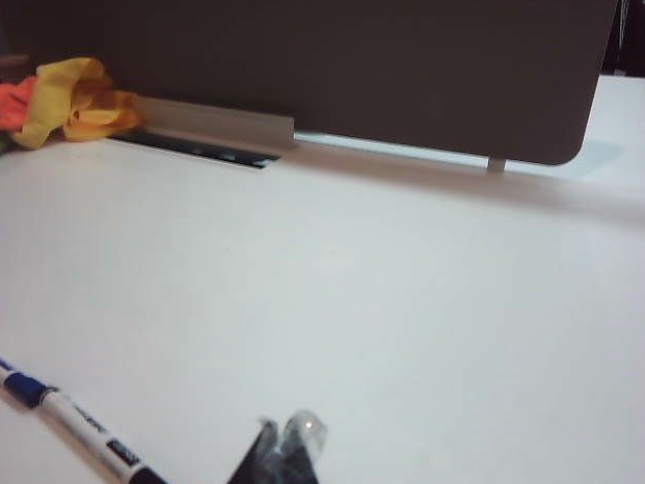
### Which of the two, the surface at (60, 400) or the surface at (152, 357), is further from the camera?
The surface at (152, 357).

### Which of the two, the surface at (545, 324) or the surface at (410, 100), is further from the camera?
The surface at (410, 100).

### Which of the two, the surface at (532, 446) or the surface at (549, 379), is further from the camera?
The surface at (549, 379).

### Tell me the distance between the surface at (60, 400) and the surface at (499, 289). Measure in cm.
~37.4 centimeters.

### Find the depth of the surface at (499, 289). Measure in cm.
~44.7 centimeters.

